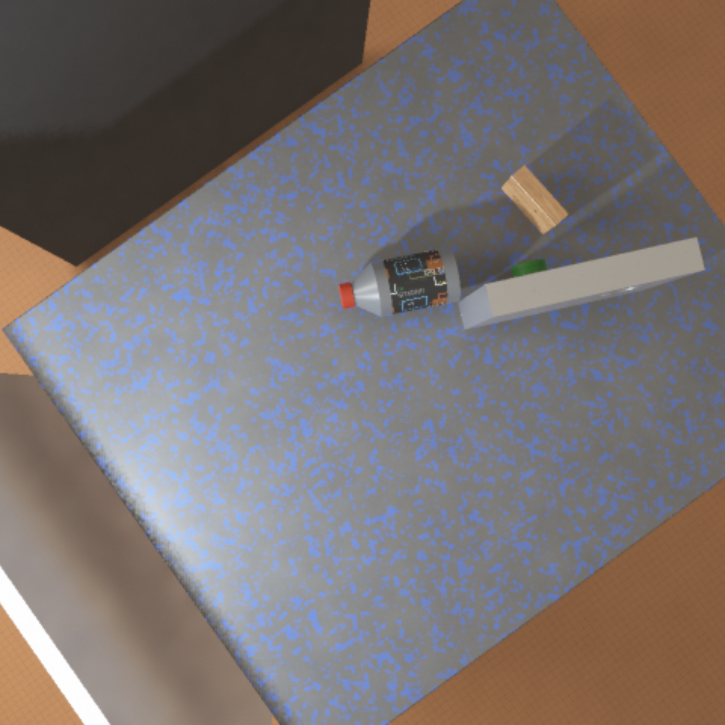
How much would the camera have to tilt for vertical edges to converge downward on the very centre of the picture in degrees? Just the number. 4
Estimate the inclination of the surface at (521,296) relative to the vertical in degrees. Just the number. 90
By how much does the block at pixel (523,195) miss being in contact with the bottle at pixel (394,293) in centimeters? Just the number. 10.5
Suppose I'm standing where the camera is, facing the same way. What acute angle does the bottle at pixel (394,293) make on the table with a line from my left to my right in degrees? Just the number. 11
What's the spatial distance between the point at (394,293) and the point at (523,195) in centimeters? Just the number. 19.3
